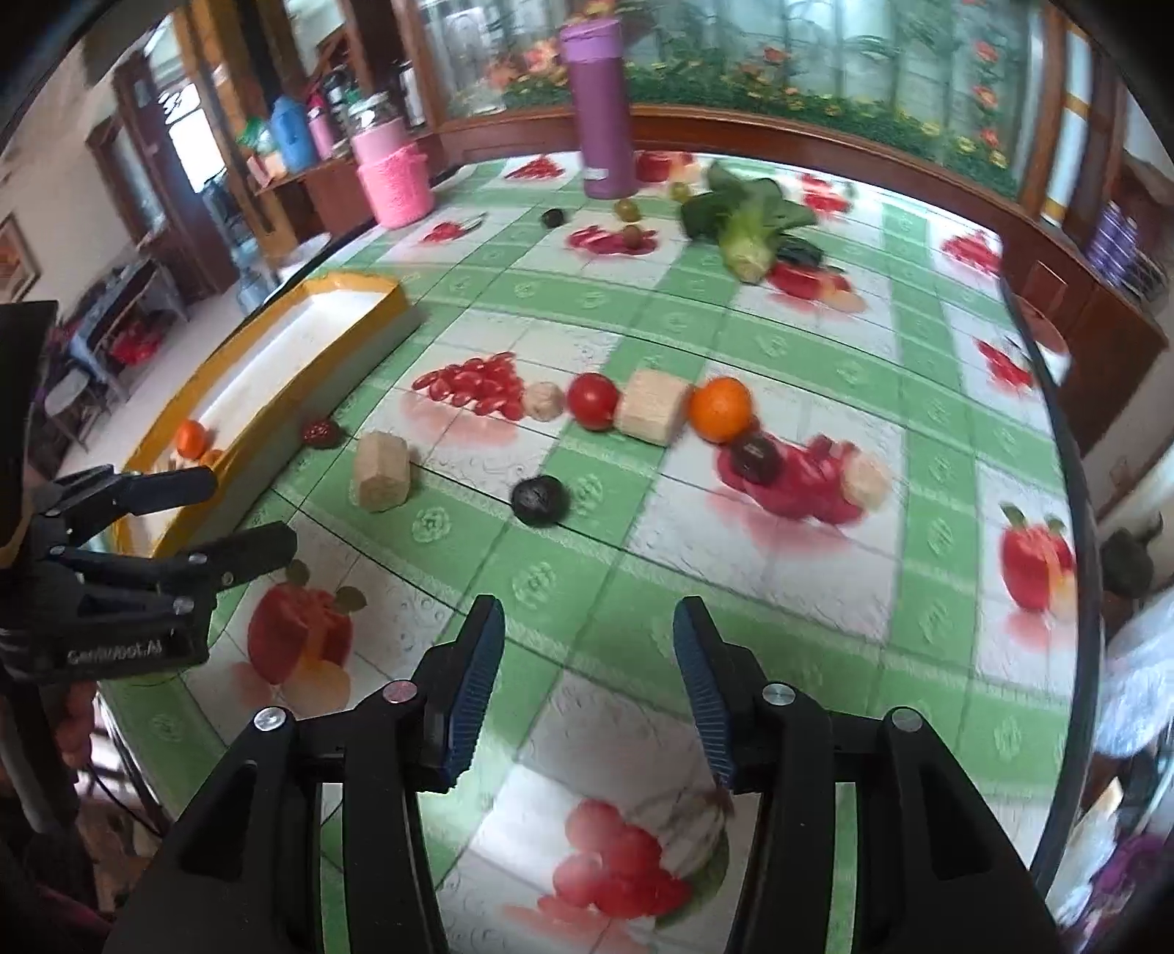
Can I get the width of the dark fruit? I need it in cm. Round it.
3cm

So how far away from us is the dark fruit in this picture? I need it in cm. Round it.
21cm

